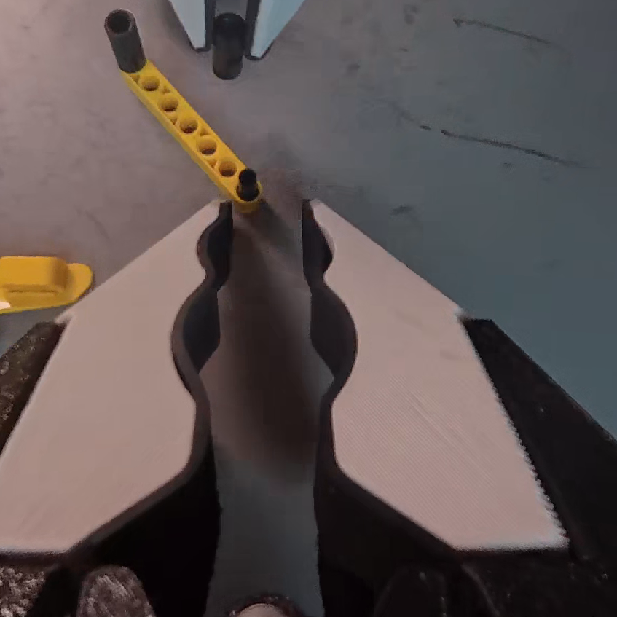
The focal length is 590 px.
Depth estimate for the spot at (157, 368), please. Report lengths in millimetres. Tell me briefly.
87 millimetres from the camera.
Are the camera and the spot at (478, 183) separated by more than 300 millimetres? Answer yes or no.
no
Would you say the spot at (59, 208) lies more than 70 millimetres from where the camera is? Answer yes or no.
yes
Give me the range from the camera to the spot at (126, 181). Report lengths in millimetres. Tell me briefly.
It's roughly 154 millimetres from the lens.
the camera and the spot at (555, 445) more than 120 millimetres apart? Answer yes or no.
no
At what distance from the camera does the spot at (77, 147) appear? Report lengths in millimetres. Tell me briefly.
154 millimetres.
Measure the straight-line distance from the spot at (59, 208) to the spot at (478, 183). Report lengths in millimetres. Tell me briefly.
It's about 115 millimetres.
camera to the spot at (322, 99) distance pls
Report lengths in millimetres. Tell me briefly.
164 millimetres.
